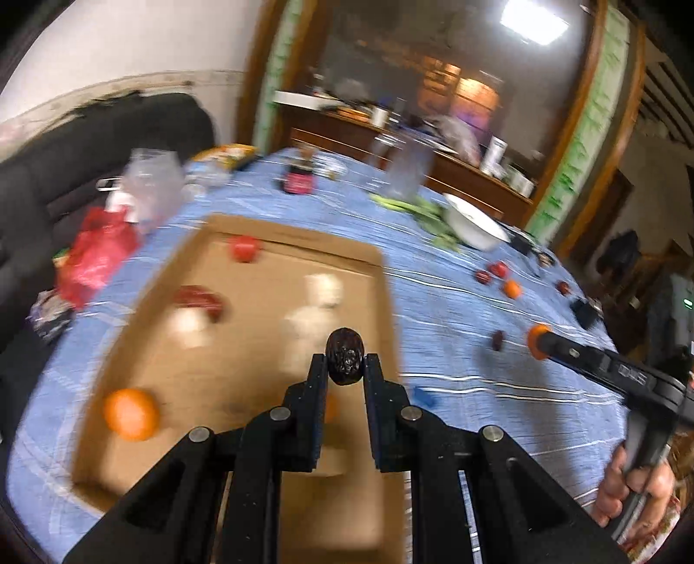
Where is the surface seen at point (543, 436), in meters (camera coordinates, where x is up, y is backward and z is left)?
(-0.162, -0.205, -0.223)

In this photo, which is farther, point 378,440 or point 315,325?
point 315,325

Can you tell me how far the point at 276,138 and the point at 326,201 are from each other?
98.6cm

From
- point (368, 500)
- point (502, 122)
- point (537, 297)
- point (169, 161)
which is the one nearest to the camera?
point (368, 500)

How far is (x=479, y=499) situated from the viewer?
0.05m

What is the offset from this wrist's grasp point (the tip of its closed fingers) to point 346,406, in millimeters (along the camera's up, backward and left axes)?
(-53, -62, -1)

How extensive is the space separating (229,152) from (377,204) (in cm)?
93.4

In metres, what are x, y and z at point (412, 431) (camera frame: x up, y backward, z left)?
(-0.041, -0.070, -0.020)

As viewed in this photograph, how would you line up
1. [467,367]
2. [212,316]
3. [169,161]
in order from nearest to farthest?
1. [212,316]
2. [467,367]
3. [169,161]

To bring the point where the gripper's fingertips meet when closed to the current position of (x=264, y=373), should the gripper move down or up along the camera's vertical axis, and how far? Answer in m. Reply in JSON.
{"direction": "down", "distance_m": 0.027}

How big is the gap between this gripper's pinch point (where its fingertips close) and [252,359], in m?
0.10

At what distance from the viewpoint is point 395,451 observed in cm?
6.6

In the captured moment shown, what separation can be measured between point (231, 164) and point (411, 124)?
2.647 ft

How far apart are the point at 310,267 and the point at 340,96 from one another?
4.007 feet

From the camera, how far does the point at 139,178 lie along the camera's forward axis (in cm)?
46.3

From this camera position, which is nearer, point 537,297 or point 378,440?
point 378,440

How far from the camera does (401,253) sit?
0.38 metres

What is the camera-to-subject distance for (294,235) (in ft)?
0.94

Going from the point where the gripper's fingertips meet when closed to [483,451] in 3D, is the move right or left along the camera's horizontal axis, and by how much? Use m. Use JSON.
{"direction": "right", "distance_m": 0.039}

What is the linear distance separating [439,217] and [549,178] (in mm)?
772

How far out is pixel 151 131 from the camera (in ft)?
2.28

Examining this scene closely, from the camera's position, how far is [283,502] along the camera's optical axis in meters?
0.13

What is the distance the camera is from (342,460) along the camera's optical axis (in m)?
0.16

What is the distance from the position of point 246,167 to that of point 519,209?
1.20 metres

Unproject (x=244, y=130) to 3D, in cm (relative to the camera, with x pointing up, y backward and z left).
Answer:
(89.6, -120.1, 55.7)

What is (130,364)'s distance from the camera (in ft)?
0.48

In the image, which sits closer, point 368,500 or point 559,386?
point 368,500
